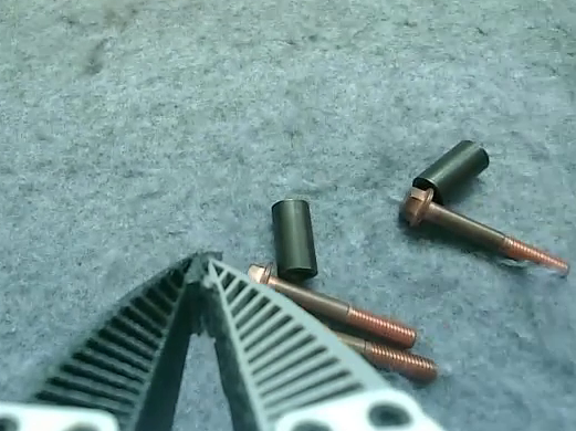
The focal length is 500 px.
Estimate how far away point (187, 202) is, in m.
0.250
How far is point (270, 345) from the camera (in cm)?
9.5
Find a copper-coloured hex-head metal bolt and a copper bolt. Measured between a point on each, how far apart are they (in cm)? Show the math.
Copper-coloured hex-head metal bolt: at (399, 335), depth ~ 20.9 cm
Copper bolt: at (416, 368), depth ~ 20.3 cm
Difference across the image ~ 1.3 cm
Depth difference = 20.9 - 20.3 = 0.6 cm
Distance = sqrt(difference across the image**2 + depth difference**2) = sqrt(1.3**2 + 0.6**2) = 1.4 cm
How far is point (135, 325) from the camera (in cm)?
10.0
